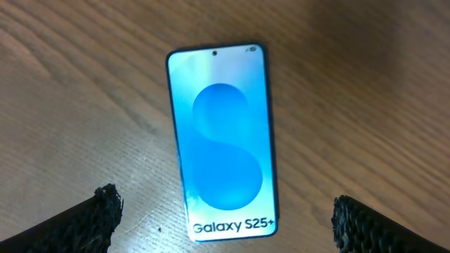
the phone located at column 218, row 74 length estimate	15.6 cm.
